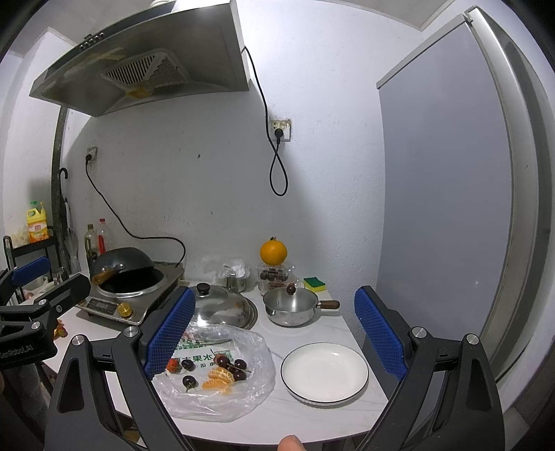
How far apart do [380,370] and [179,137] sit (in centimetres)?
122.4

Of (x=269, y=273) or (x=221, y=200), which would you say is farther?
(x=221, y=200)

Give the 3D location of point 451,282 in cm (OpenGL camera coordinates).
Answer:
(38.6, -12.0, -33.5)

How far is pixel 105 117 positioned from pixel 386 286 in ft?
4.944

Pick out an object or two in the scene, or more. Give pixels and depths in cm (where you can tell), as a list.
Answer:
- clear plastic bag [215, 402]
- fridge [451, 208]: 34.6 cm
- glass lid [222, 309]
- small steel pan [293, 307]
- empty white plate [324, 374]: 37.0 cm
- whole orange [273, 252]: 71.6 cm

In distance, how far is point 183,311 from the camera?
9.7cm

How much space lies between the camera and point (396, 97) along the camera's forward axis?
1.595 feet

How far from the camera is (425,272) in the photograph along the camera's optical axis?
432 mm

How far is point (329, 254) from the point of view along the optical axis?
88.4 centimetres

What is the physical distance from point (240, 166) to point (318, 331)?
0.661 meters

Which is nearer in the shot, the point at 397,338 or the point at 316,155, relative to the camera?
the point at 397,338

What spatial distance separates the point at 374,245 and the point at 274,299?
21.01 inches

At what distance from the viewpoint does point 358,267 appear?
895 mm

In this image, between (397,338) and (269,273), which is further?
(269,273)

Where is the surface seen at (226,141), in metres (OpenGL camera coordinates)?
(-0.195, 0.351, -0.810)

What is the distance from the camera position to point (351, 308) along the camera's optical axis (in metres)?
0.924

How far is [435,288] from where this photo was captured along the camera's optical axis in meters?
0.390

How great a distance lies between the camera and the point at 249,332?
458 mm
